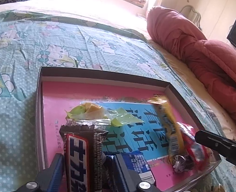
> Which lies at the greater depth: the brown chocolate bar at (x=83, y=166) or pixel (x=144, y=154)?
Pixel (x=144, y=154) lies farther out.
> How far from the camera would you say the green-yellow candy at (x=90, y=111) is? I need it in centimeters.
Roughly 17.4 cm.
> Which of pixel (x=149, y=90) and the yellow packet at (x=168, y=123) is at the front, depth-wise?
The yellow packet at (x=168, y=123) is nearer the lens.
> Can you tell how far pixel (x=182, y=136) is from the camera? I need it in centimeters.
Pixel (x=182, y=136) sits about 21.3 cm away.
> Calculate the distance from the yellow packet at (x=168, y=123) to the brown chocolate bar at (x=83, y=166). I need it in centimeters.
~16.1 cm
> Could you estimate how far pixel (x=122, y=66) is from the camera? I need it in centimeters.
The camera is 38.4 cm from pixel (x=122, y=66).
